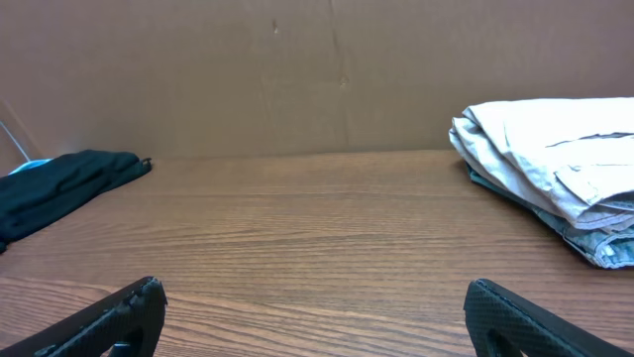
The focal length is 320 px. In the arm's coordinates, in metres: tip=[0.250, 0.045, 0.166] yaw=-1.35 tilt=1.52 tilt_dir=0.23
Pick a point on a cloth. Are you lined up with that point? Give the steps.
Cloth: at (549, 145)
Going straight down, the gripper lands: below the image
Offset right in the image ≈ 0.241 m
Offset up in the image ≈ 0.254 m
Image right, in the arm's axes = (cos(yaw), sin(yaw)) = (cos(-1.35), sin(-1.35)) = (0.219, -0.976)
Image up, in the arm's axes = (-sin(yaw), cos(yaw)) = (0.976, 0.219)
Move = offset right · image right + offset up · image up = 0.241 · (0.219, -0.976) + 0.254 · (0.976, 0.219) = (0.301, -0.180) m
New position = tip + move = (0.250, 0.045) + (0.301, -0.180) = (0.551, -0.135) m
Distance to move = √(0.301² + (-0.180)²) = 0.351 m
Lined up (within 0.02 m)? 0.351 ≥ 0.02, so no
